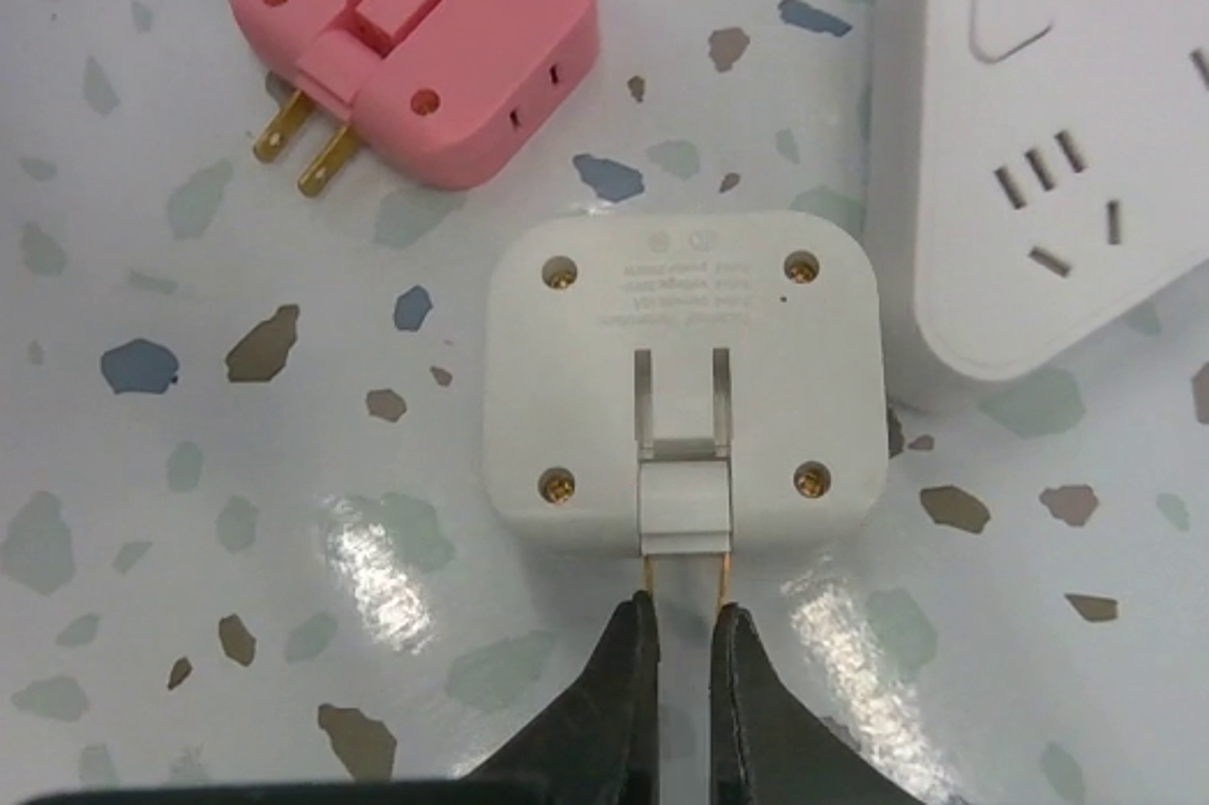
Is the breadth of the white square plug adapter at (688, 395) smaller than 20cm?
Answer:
Yes
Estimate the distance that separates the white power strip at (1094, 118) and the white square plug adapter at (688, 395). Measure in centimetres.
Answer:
8.5cm
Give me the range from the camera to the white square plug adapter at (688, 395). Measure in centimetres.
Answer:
14.4cm
